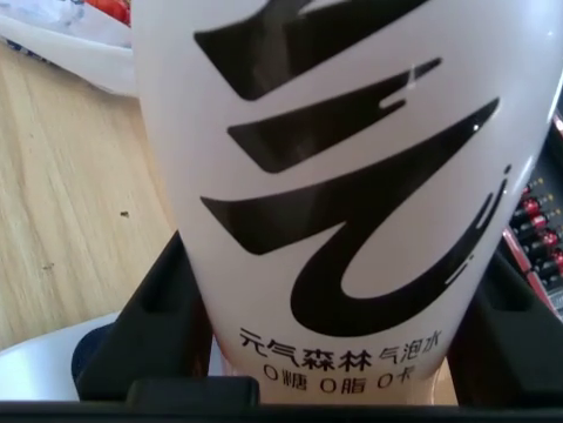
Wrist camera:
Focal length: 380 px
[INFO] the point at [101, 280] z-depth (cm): 19.9
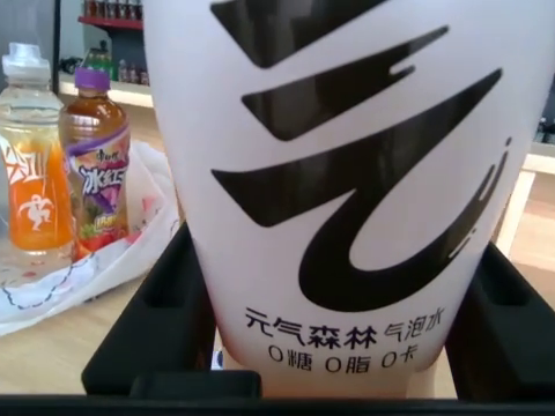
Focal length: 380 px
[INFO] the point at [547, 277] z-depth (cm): 47.9
